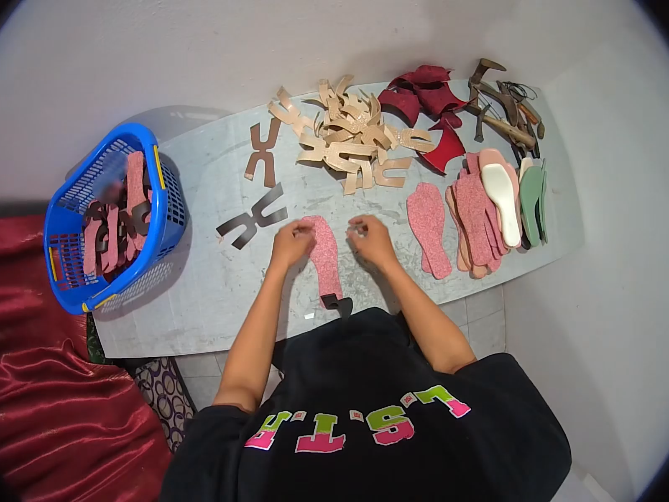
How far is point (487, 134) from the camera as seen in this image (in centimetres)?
64.4

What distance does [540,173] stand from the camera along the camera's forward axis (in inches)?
21.68

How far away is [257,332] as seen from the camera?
429mm

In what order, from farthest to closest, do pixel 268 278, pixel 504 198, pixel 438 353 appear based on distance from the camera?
pixel 504 198 > pixel 268 278 > pixel 438 353

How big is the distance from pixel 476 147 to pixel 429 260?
1.295 ft

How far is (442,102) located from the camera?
58.8 cm

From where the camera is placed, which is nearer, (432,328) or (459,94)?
(432,328)

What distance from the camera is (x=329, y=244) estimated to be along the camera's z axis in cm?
65.5

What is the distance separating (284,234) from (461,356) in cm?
41.9

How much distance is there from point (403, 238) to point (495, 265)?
28.2 cm

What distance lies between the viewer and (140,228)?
1.540 feet

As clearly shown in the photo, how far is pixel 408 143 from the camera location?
645mm

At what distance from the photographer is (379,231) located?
547 millimetres

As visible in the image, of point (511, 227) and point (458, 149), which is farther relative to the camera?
point (458, 149)

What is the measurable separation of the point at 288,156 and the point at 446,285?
55.3cm

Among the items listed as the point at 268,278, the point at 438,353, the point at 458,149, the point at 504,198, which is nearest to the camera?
the point at 438,353

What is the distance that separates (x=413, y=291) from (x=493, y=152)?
0.461 metres

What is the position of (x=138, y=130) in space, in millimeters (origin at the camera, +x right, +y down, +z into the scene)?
(-487, -305, 453)

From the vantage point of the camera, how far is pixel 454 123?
62.7 cm

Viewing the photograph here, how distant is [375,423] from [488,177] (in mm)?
627

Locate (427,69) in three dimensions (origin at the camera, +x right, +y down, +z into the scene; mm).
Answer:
(254, -487, 533)

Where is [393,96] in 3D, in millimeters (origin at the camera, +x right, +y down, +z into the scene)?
(165, -428, 612)
